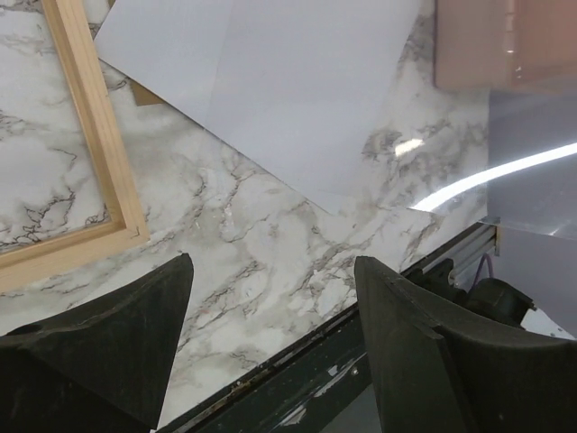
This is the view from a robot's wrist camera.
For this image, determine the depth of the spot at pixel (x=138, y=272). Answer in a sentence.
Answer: In camera coordinates, the spot at pixel (x=138, y=272) has a depth of 0.289 m.
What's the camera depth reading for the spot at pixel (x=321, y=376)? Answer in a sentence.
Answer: The depth at the spot at pixel (x=321, y=376) is 0.457 m.
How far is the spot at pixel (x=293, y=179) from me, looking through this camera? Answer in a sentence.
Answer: Looking through the camera, the spot at pixel (x=293, y=179) is about 0.381 m away.
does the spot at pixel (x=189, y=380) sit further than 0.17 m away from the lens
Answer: yes
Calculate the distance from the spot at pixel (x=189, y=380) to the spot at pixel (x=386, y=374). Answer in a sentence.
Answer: The direct distance between the spot at pixel (x=189, y=380) and the spot at pixel (x=386, y=374) works out to 0.280 m.
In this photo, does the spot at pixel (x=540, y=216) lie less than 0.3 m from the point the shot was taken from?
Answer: no
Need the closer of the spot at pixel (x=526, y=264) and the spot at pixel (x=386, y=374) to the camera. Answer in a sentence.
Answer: Comparing the spot at pixel (x=526, y=264) and the spot at pixel (x=386, y=374), the smaller distance from the camera belongs to the spot at pixel (x=386, y=374).
